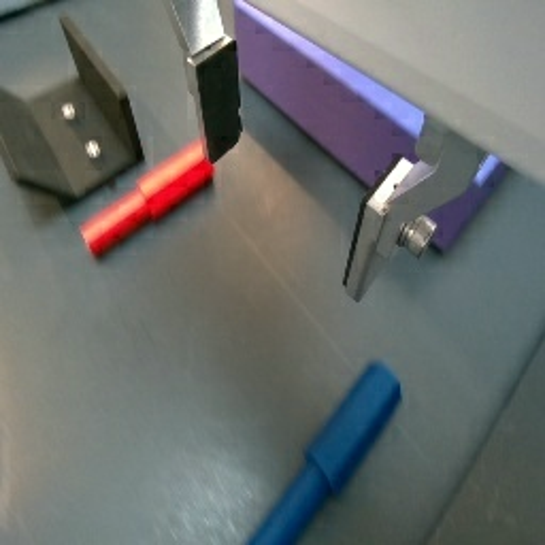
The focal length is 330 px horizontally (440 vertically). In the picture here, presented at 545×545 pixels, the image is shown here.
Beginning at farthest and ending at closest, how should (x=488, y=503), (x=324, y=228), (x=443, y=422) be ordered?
(x=324, y=228), (x=443, y=422), (x=488, y=503)

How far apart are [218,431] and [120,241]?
128 mm

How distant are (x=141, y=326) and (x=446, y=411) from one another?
186mm

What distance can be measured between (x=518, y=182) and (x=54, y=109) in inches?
15.90

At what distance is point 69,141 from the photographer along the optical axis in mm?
278

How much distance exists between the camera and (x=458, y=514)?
15.4cm

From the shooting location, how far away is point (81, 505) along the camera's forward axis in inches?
6.54

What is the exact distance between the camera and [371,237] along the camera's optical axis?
11.1 centimetres

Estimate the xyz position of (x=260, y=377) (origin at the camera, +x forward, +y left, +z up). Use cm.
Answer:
(19.6, 0.3, -4.7)

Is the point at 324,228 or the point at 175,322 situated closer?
the point at 175,322

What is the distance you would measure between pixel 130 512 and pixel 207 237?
5.37 inches

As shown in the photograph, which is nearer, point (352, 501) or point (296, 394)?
point (352, 501)

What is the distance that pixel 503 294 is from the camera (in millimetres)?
223

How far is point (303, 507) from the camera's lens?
15.3cm

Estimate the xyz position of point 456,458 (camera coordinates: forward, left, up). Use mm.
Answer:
(177, -102, -75)

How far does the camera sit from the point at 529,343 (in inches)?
8.17

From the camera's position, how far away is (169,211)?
0.830 ft

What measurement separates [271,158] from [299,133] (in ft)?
0.117

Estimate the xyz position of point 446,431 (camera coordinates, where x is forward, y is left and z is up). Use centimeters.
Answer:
(18.4, -10.0, -6.6)

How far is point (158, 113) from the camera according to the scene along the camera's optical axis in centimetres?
30.7

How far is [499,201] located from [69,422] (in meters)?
0.323

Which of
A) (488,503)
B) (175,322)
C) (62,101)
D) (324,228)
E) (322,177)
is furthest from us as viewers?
(62,101)
